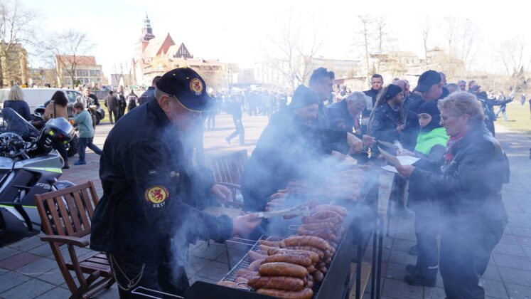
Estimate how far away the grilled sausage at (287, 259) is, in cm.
179.8
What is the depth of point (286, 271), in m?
1.696
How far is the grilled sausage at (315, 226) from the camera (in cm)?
228.5
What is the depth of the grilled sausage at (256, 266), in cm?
196.1
